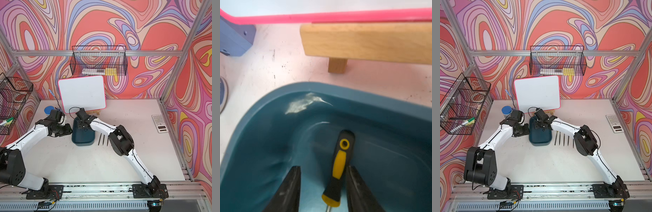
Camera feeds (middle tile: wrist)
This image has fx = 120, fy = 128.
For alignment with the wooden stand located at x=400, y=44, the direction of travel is right.
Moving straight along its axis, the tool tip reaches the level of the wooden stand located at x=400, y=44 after 1.5 centimeters.
